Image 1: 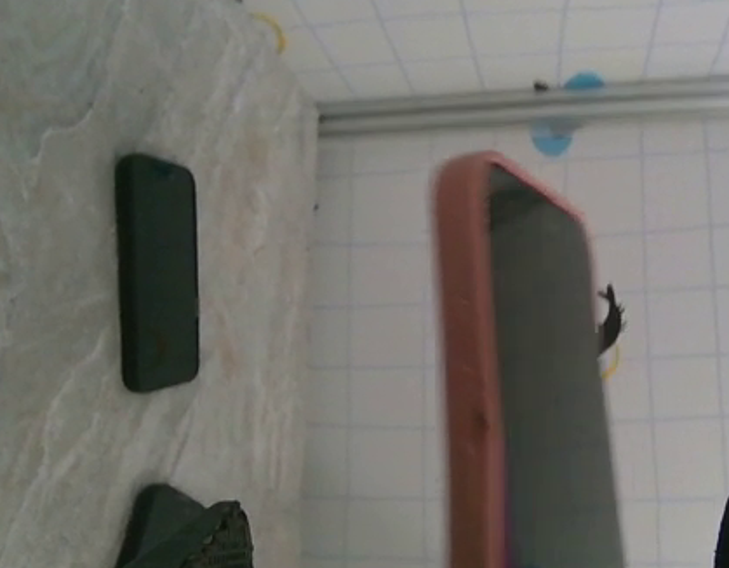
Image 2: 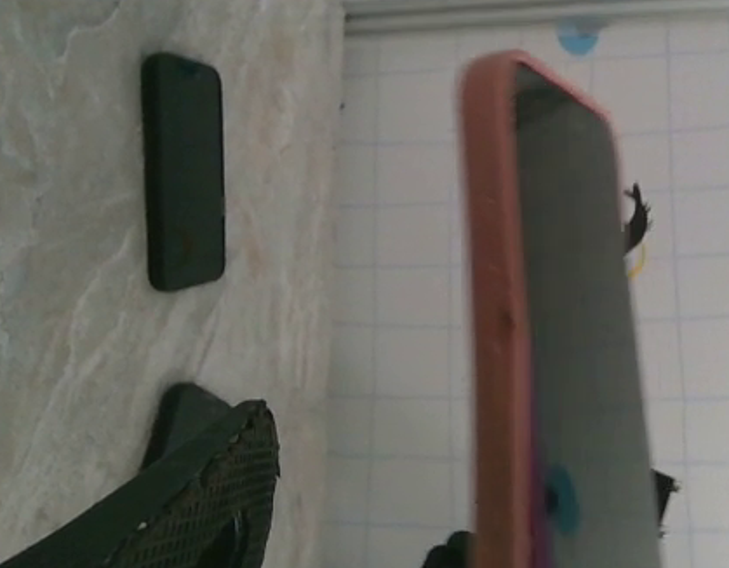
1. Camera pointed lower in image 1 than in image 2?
no
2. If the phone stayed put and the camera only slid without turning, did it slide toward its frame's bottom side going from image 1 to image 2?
yes
